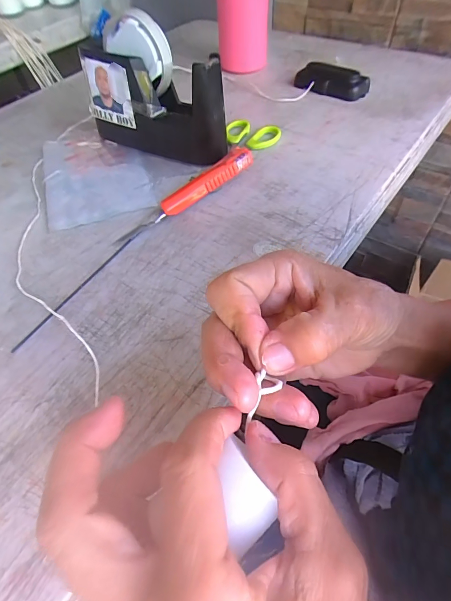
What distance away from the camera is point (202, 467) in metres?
0.113

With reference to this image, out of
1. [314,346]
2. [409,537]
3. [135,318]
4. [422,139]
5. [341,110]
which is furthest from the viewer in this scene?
[341,110]

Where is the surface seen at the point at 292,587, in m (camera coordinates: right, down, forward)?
(0.021, 0.089, 0.109)

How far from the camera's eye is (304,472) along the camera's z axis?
12.6 centimetres

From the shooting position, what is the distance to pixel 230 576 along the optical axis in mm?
98

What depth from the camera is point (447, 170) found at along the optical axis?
756mm

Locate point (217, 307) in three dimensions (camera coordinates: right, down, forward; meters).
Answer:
(-0.004, 0.003, 0.166)

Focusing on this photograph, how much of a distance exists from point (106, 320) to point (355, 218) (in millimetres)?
258

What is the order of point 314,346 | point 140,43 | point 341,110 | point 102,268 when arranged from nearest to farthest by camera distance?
1. point 314,346
2. point 102,268
3. point 140,43
4. point 341,110

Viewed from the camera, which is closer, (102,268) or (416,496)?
(416,496)

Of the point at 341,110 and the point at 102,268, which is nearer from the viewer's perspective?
the point at 102,268

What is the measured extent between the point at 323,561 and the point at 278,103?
0.541 m

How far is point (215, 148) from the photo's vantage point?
16.10 inches

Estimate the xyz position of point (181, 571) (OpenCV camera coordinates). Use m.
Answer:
(-0.012, 0.074, 0.096)

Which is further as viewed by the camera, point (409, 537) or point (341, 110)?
point (341, 110)

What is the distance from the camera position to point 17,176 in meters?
0.433

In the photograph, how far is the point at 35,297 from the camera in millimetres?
307

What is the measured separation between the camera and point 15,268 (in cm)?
33.0

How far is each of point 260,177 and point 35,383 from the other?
0.996ft

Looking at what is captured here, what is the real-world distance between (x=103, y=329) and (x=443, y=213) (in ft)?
2.785

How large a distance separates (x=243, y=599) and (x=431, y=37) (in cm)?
81.9

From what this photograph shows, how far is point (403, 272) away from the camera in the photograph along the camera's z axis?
3.335 feet

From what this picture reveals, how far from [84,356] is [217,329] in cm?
15.0
